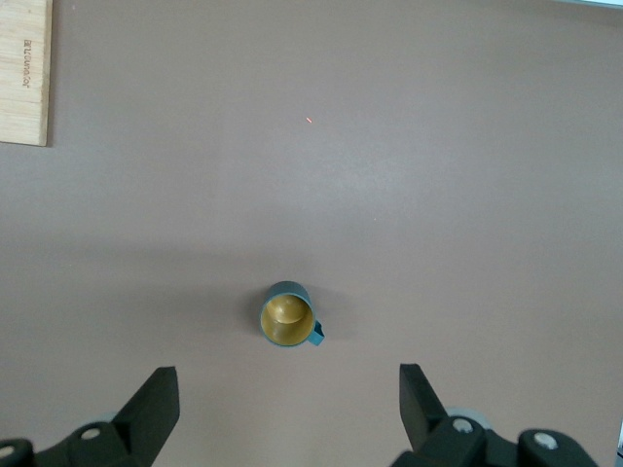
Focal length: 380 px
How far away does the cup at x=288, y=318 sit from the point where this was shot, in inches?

25.1 in

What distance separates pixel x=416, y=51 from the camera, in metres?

0.609 m

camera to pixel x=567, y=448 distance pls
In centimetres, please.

9.2 cm

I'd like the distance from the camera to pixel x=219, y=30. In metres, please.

0.593 m

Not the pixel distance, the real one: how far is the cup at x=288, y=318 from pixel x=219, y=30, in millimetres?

480 mm

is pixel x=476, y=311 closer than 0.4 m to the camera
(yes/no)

no

